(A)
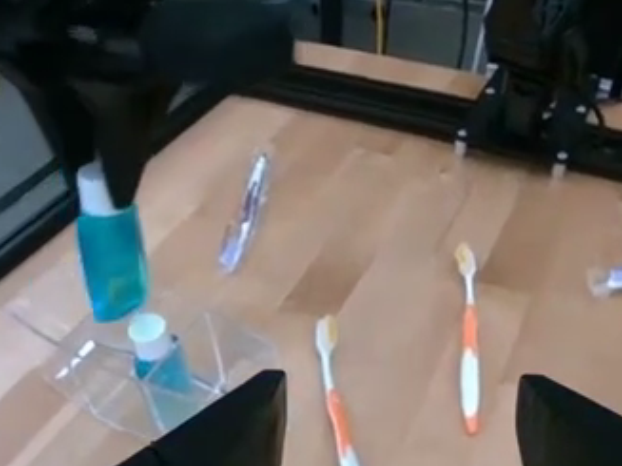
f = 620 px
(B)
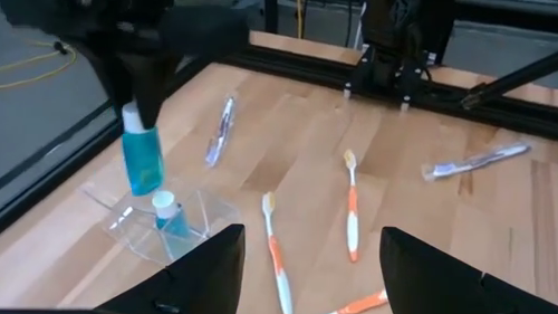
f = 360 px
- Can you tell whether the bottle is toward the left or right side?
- left
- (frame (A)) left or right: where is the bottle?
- left
